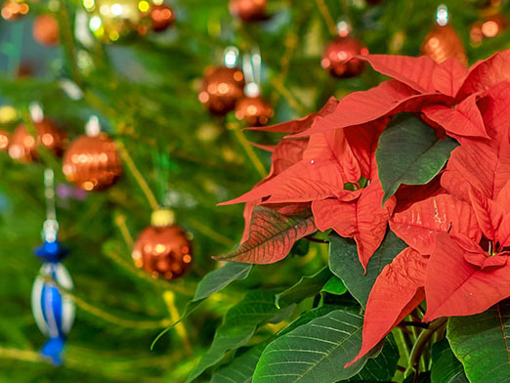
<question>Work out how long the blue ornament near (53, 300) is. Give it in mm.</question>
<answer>114 millimetres</answer>
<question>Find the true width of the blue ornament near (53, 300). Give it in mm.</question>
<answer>36 millimetres</answer>
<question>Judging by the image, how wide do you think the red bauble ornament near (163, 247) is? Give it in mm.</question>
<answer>51 millimetres</answer>
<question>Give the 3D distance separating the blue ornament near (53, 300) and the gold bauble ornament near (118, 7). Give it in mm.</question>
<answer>273 millimetres</answer>
